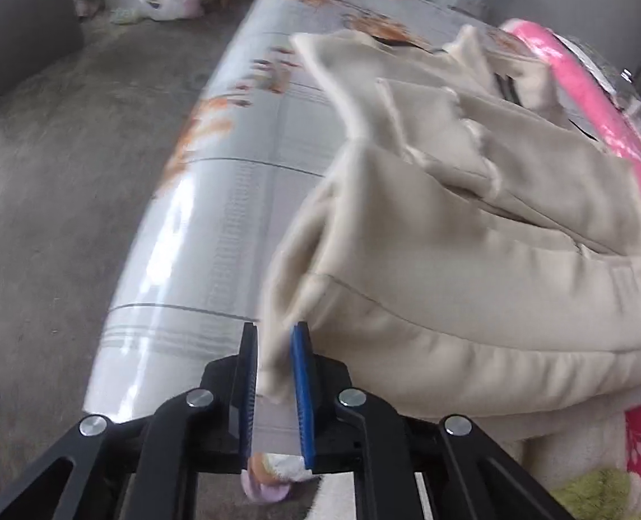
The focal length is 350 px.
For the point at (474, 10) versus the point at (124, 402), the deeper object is the point at (474, 10).
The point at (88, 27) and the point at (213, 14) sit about 0.600 m from each other.
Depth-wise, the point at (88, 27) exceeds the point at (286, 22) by 0.700 m.
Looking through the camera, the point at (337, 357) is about 0.138 m away.
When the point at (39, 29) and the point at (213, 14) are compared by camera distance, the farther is the point at (213, 14).
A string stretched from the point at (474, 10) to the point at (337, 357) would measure 2.127 m.
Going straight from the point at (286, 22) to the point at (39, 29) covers 1.171 m.
